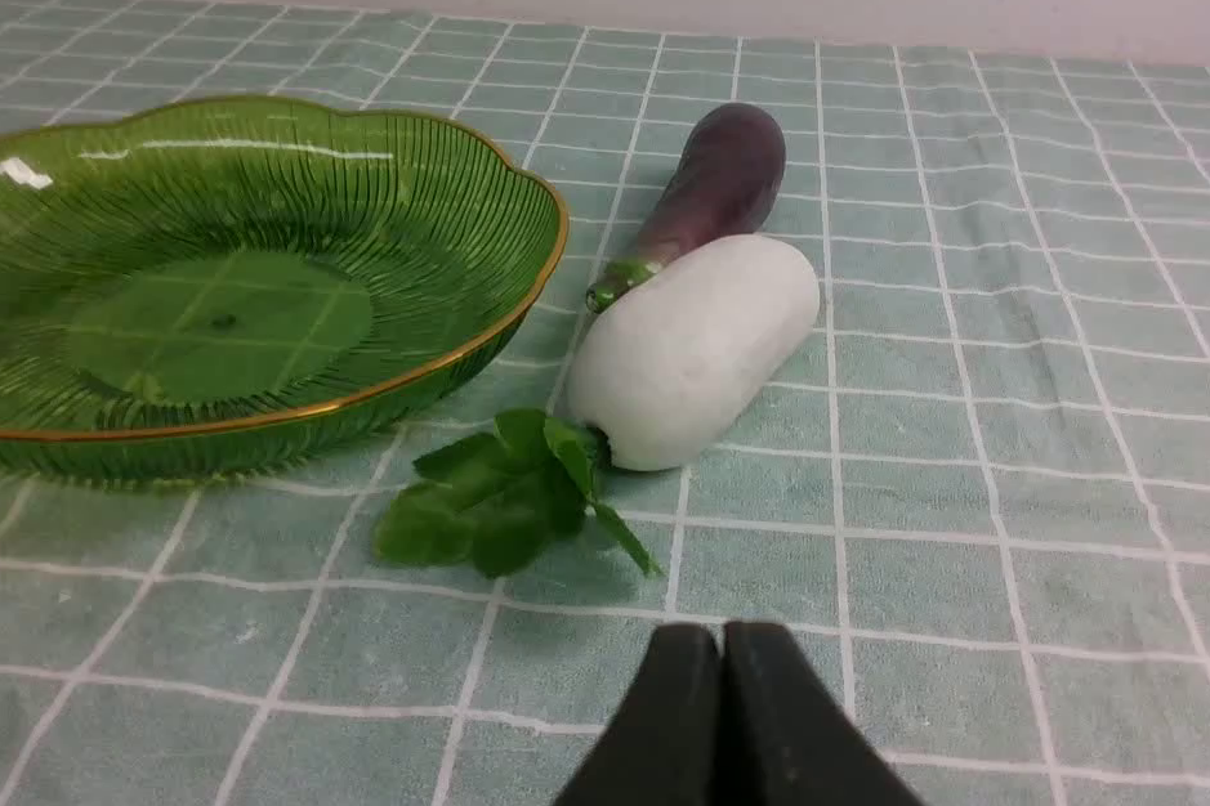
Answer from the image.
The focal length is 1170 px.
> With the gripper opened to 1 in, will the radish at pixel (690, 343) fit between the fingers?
no
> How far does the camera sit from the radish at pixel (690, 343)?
Looks like 0.352 m.
